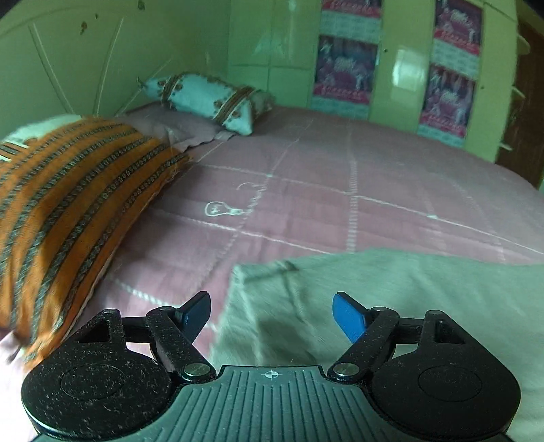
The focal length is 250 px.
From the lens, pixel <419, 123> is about 56.0 inches away.
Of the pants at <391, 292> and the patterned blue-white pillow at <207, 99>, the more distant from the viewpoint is the patterned blue-white pillow.
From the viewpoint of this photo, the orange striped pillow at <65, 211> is 8.0 inches away.
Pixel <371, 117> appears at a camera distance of 59.1 inches.
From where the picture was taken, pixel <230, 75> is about 61.2 inches away.
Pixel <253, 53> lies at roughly 56.0 inches from the camera.
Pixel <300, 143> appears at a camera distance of 24.3 inches.
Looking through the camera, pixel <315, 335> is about 7.4 inches away.
